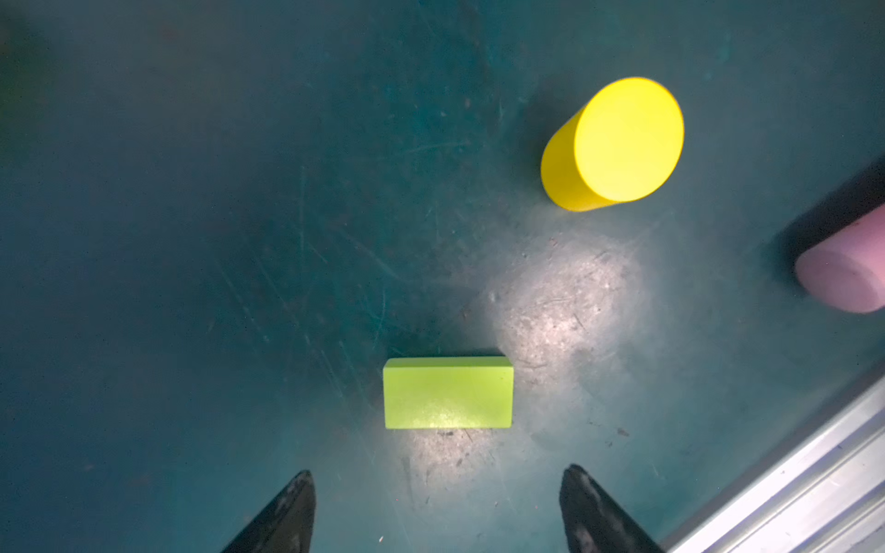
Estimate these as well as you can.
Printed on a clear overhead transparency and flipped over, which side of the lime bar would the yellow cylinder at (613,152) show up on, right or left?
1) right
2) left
2
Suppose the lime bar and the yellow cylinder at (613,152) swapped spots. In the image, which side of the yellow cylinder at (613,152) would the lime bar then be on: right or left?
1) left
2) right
2
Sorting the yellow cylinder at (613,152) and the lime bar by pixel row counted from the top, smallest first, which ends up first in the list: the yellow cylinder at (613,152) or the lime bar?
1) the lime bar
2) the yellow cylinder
2
